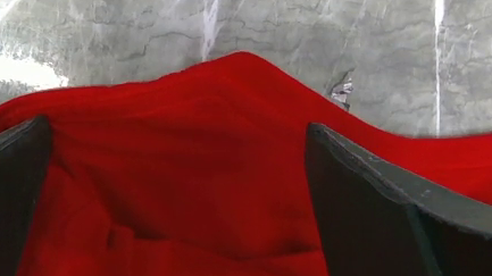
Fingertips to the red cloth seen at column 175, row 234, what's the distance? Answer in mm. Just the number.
41
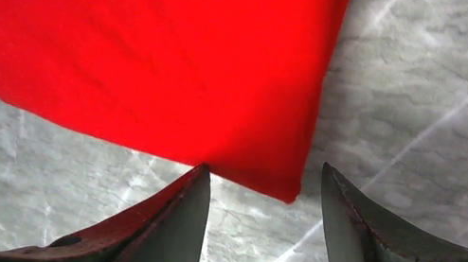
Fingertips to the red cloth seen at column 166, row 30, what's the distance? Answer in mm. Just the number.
67
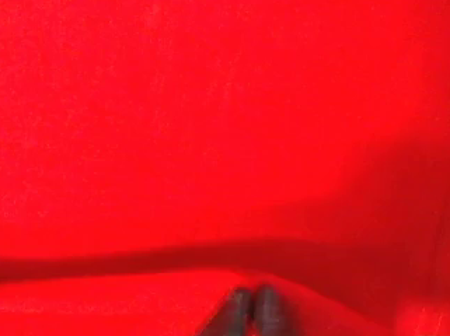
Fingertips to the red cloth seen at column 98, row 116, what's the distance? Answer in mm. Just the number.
73
